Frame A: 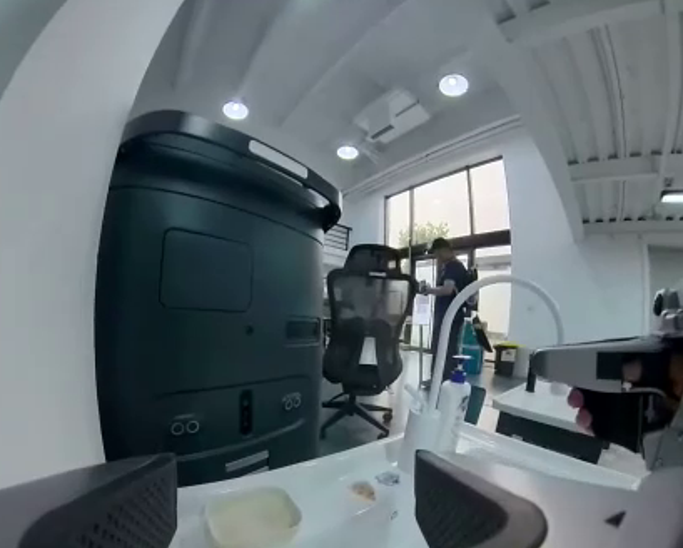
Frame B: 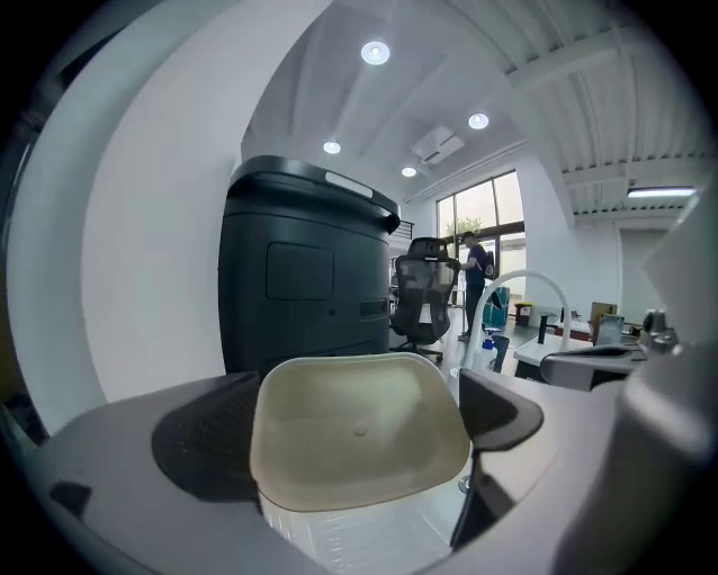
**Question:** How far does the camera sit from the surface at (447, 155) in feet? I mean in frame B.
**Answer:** 13.3

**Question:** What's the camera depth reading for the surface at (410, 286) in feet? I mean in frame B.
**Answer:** 4.3

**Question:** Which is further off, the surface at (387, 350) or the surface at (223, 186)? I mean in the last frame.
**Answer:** surface at (387, 350)

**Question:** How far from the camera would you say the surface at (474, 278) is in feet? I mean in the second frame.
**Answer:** 6.9

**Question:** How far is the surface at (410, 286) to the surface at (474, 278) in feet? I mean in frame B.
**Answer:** 4.8

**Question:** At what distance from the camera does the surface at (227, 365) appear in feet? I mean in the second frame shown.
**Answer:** 1.0

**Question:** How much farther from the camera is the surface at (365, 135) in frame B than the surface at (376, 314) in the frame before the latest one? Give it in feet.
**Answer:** 8.9

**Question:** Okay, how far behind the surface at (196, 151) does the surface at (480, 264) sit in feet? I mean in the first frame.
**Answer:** 15.3

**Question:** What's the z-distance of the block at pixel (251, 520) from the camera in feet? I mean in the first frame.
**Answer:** 0.6

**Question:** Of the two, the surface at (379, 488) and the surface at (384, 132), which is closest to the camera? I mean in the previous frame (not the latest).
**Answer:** surface at (379, 488)

